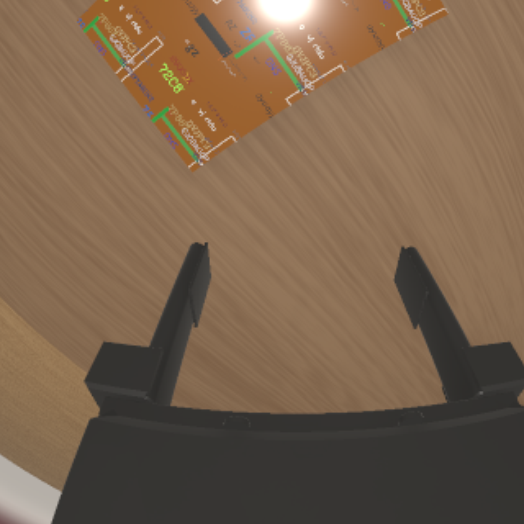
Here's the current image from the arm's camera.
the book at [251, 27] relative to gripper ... 2.7 cm to the left, 8.8 cm up and 10.8 cm forward
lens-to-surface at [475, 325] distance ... 30.9 cm
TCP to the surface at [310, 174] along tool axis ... 12.6 cm
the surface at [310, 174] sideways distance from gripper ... 1.1 cm to the right
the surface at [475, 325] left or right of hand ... Right
